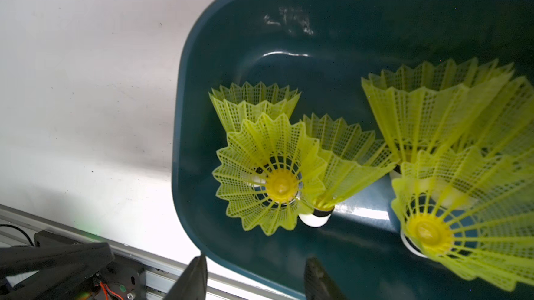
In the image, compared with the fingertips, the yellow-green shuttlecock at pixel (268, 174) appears higher.
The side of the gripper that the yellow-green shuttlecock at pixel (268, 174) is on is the right.
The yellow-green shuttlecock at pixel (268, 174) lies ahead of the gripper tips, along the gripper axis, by 63mm.
